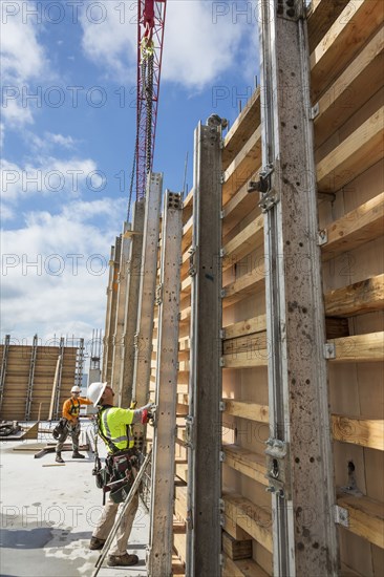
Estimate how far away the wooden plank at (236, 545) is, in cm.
318.0
